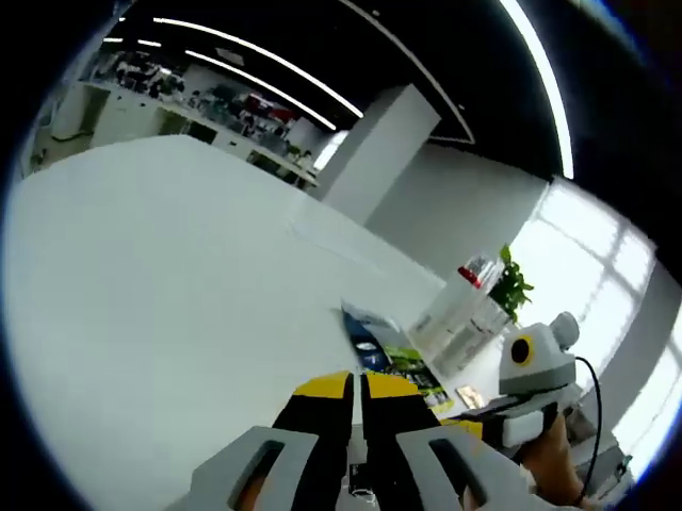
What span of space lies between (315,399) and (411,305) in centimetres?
42.1

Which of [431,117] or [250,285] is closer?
[250,285]

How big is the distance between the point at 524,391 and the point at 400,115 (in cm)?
302.3

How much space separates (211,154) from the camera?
0.52 m

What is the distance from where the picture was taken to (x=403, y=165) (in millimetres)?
2737

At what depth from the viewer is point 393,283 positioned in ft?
1.74

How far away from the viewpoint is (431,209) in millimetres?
3024

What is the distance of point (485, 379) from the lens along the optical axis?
0.36 m

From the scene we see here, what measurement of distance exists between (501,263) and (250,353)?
381 millimetres

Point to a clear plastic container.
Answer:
(459, 319)

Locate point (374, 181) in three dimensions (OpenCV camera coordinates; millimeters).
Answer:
(285, -1116, 2717)

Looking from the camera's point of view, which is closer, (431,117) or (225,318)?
(225,318)

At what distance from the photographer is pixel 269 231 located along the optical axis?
0.33 m

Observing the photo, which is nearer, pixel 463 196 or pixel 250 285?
pixel 250 285

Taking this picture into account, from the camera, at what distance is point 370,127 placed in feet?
7.89

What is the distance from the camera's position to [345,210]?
2785 mm

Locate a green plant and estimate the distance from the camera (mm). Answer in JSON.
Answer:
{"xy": [514, 282], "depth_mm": 807}

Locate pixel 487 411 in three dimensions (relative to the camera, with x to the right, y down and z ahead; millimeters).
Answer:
(115, 121, 138)

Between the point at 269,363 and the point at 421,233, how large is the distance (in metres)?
3.11
